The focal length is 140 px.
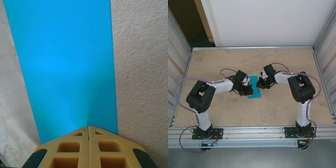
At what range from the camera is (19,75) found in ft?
0.470

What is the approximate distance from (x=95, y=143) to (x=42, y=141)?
4.31 inches

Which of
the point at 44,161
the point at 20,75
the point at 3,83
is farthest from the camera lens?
the point at 3,83

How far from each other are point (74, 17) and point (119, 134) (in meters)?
0.067

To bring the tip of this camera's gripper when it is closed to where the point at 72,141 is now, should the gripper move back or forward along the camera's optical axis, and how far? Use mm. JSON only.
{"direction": "back", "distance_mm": 22}

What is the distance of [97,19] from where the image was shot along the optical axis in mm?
63

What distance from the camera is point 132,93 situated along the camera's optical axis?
0.206ft

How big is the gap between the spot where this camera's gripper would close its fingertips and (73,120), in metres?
0.016

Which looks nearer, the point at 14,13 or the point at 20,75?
the point at 14,13

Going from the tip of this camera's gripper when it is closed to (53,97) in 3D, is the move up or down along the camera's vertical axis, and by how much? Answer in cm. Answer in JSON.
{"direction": "up", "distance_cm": 2.3}

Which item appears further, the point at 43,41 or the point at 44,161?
the point at 43,41

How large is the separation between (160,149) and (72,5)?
0.267 ft

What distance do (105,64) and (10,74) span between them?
0.133 metres

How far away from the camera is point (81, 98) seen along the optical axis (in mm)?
88

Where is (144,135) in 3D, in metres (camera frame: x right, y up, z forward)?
(0.029, -0.025, 0.065)

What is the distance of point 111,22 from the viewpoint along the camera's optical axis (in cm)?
5.9

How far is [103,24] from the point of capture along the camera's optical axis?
6.2 centimetres

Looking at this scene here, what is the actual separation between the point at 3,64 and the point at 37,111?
0.073 m

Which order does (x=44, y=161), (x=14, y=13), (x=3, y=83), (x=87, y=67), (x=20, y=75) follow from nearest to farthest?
(x=44, y=161) < (x=87, y=67) < (x=14, y=13) < (x=20, y=75) < (x=3, y=83)

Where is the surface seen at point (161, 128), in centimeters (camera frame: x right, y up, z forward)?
(3.4, -1.9, 5.8)

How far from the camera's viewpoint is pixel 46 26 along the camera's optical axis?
0.089 m

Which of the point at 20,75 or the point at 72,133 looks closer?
the point at 72,133

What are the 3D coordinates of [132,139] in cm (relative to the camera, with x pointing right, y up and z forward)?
(2.5, -2.9, 7.1)

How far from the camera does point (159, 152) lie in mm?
63

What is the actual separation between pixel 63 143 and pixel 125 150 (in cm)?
3.1

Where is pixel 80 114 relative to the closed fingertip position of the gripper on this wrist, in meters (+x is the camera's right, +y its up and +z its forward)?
(-0.007, 0.013, 0.000)

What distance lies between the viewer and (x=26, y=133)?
0.624 feet
